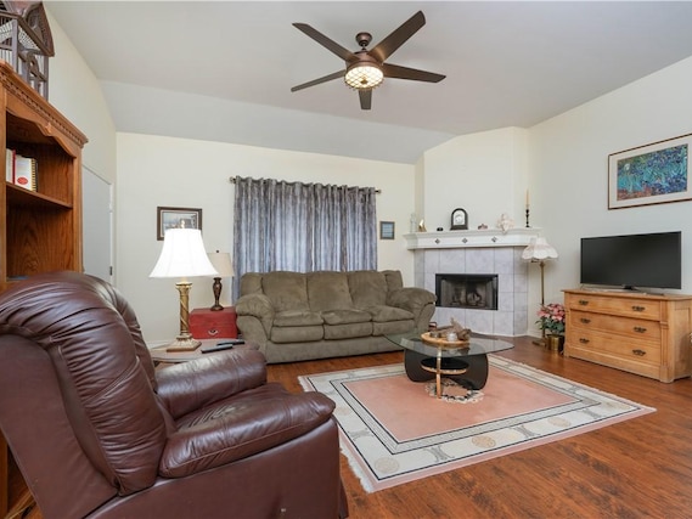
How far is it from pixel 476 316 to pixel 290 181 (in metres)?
3.31

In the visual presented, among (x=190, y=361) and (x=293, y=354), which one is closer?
(x=190, y=361)

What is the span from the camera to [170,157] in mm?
4182

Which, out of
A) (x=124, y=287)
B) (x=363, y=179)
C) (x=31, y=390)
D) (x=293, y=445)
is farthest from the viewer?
(x=363, y=179)

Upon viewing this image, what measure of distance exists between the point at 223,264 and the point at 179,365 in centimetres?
225

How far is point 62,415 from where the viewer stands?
82 centimetres

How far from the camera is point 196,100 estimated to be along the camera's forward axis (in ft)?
12.3

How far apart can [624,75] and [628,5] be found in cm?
124

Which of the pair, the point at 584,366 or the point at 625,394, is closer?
the point at 625,394

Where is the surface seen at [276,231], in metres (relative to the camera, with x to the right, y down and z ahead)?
(-0.95, -0.38, 4.52)

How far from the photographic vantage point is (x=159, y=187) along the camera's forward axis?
4.14 metres

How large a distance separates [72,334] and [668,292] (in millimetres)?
4490

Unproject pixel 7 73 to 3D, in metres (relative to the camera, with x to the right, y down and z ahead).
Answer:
(-1.25, -0.69, 1.23)

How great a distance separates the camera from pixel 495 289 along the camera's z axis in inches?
183

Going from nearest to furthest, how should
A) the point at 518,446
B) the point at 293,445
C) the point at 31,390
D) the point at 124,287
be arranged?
the point at 31,390 → the point at 293,445 → the point at 518,446 → the point at 124,287

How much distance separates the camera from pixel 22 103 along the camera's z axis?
1372 mm

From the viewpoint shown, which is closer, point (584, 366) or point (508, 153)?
point (584, 366)

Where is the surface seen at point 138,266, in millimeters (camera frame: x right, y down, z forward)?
(-2533, 88, 4041)

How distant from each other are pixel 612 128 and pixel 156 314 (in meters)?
5.75

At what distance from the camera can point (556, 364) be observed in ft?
11.0

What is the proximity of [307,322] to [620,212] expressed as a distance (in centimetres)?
363

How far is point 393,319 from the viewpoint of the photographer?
377cm

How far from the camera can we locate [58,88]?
2528 millimetres
